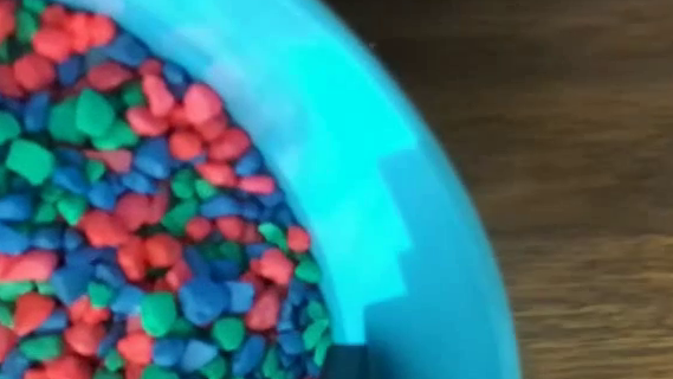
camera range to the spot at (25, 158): 0.170m
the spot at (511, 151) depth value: 0.180m
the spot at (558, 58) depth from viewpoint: 0.174m
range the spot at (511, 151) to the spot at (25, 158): 0.094m
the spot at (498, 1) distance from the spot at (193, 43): 0.059m
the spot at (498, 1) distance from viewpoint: 0.170m
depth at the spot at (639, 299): 0.193m
